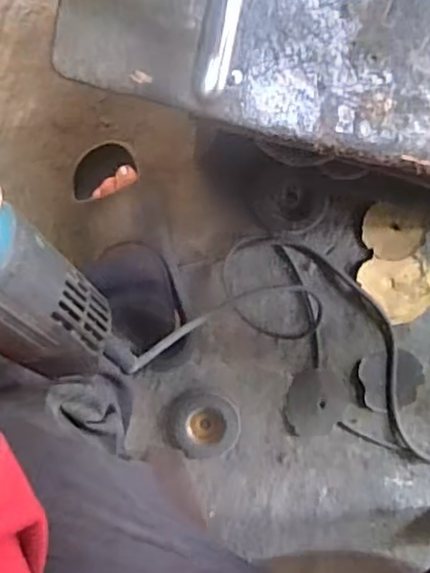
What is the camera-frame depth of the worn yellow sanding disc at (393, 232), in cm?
87.5
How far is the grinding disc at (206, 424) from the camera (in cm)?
89.9
